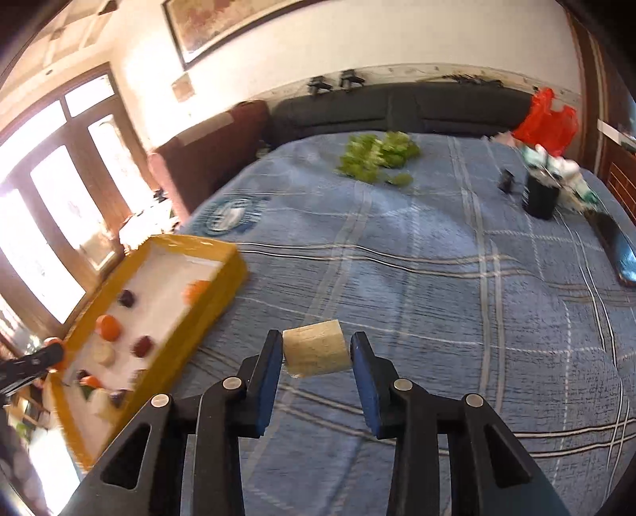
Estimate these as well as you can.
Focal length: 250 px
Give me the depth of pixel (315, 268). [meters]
0.256
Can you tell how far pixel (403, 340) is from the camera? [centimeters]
17.6
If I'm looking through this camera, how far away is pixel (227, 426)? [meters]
0.057
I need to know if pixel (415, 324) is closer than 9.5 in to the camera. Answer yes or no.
Yes
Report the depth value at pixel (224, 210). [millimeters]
416
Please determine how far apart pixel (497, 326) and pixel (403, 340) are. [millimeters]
83
